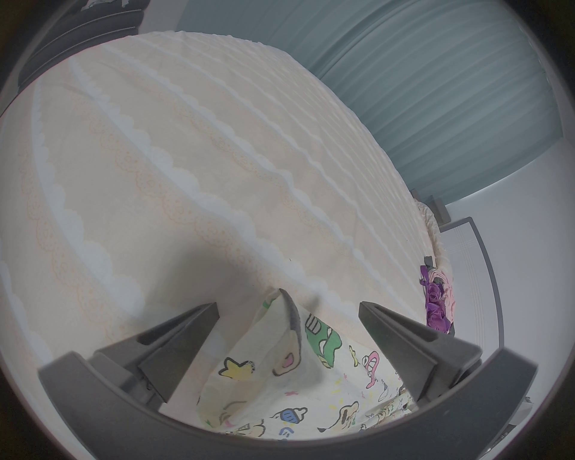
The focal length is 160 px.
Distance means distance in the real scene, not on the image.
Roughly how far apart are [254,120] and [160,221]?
0.162 meters

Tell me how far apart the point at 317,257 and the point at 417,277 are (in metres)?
0.458

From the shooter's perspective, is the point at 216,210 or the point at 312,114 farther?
the point at 312,114

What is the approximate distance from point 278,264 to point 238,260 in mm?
33

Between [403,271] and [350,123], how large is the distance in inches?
22.96

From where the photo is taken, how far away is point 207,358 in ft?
0.222

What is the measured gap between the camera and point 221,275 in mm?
92

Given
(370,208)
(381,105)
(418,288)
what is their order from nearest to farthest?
(370,208)
(418,288)
(381,105)

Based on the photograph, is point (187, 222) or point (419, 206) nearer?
point (187, 222)

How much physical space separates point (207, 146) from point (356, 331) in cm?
23.8

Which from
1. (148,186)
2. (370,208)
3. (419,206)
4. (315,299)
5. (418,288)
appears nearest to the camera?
(148,186)

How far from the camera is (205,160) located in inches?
4.39

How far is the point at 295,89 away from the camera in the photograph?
0.324 m

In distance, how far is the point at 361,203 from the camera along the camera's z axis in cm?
26.1

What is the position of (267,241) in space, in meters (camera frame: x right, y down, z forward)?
(-0.015, 0.009, 0.121)

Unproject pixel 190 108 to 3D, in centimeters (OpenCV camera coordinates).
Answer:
(-10.0, -12.5, 11.7)

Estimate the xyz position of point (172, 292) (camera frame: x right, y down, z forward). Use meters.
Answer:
(-0.065, 0.035, 0.072)

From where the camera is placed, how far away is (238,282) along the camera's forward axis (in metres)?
0.097

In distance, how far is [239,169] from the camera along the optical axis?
0.128 meters

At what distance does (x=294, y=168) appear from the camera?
0.579ft

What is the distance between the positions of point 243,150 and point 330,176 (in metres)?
0.139

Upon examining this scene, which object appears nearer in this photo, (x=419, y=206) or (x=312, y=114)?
(x=312, y=114)

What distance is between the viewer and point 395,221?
1.255 ft
